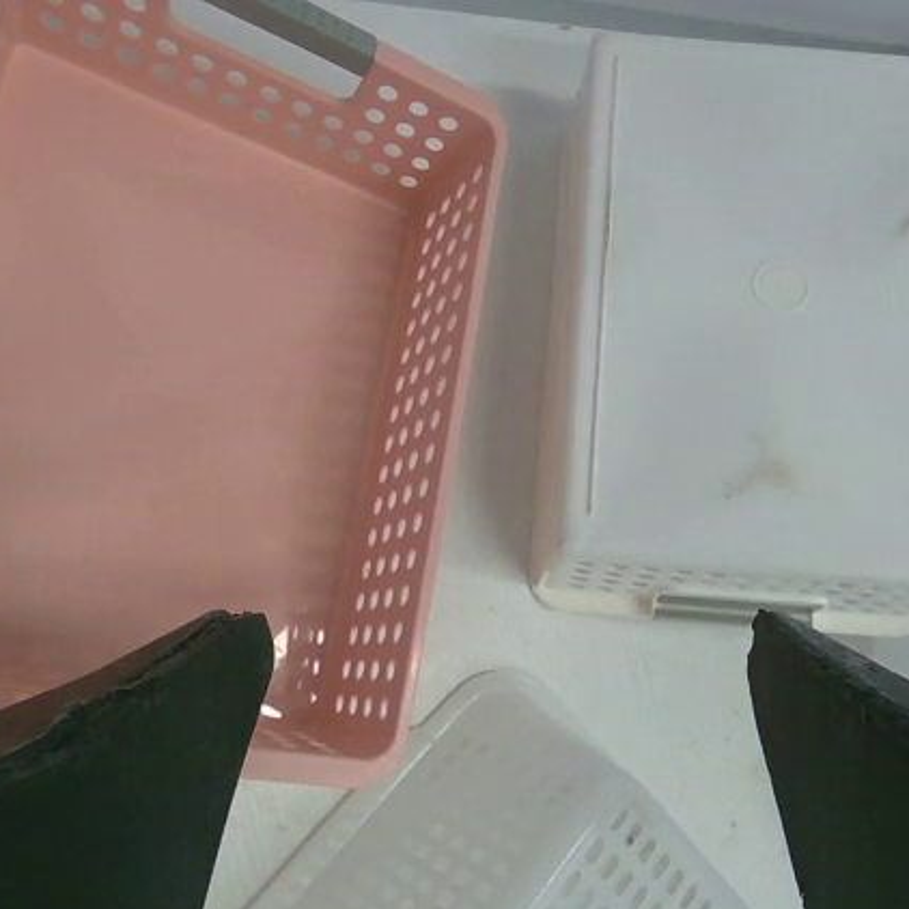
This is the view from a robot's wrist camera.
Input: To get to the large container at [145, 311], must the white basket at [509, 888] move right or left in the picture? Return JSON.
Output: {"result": "left"}
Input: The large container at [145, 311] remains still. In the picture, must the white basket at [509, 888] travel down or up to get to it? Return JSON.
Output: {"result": "up"}
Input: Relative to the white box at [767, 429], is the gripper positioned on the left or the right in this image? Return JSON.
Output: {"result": "left"}
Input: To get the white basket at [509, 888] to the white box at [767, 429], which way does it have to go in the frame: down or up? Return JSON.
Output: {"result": "up"}
